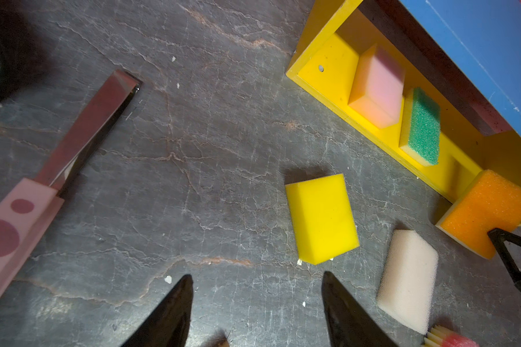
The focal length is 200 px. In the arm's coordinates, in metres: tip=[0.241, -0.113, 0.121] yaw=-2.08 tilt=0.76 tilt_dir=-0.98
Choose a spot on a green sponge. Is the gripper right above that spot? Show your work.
Green sponge: pixel (418, 142)
Where the gripper would land: (210, 248)
Error right in the image ≈ 0.324 m
Error up in the image ≈ 0.136 m
Image right, in the arm's axes = (cos(yaw), sin(yaw)) = (cos(-2.08), sin(-2.08)) = (-0.487, -0.873)
Image up, in the arm's axes = (-sin(yaw), cos(yaw)) = (0.873, -0.487)
Move = error right × image right + error up × image up = 0.324 × (-0.487, -0.873) + 0.136 × (0.873, -0.487) = (-0.039, -0.349) m
Target = tip + move = (0.241, -0.113) + (-0.039, -0.349) = (0.202, -0.462) m
Distance to move = √((-0.039)² + (-0.349)²) = 0.351 m
Lined up (within 0.02 m)? 0.351 ≥ 0.02, so no
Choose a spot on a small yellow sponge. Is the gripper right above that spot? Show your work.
Small yellow sponge: pixel (326, 236)
Where the gripper would land: (210, 248)
Error right in the image ≈ 0.123 m
Error up in the image ≈ 0.008 m
Image right, in the arm's axes = (cos(yaw), sin(yaw)) = (cos(-2.08), sin(-2.08)) = (-0.487, -0.873)
Image up, in the arm's axes = (-sin(yaw), cos(yaw)) = (0.873, -0.487)
Move = error right × image right + error up × image up = 0.123 × (-0.487, -0.873) + 0.008 × (0.873, -0.487) = (-0.053, -0.111) m
Target = tip + move = (0.241, -0.113) + (-0.053, -0.111) = (0.188, -0.224) m
Distance to move = √((-0.053)² + (-0.111)²) = 0.123 m
Lined up (within 0.02 m)? 0.123 ≥ 0.02, so no
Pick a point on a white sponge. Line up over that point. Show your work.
White sponge: pixel (405, 293)
Where the gripper would land: (210, 248)
Error right in the image ≈ 0.253 m
Error up in the image ≈ -0.066 m
Image right, in the arm's axes = (cos(yaw), sin(yaw)) = (cos(-2.08), sin(-2.08)) = (-0.487, -0.873)
Image up, in the arm's axes = (-sin(yaw), cos(yaw)) = (0.873, -0.487)
Move = error right × image right + error up × image up = 0.253 × (-0.487, -0.873) + (-0.066) × (0.873, -0.487) = (-0.181, -0.189) m
Target = tip + move = (0.241, -0.113) + (-0.181, -0.189) = (0.060, -0.302) m
Distance to move = √((-0.181)² + (-0.189)²) = 0.262 m
Lined up to begin with (within 0.02 m)? 0.262 ≥ 0.02, so no
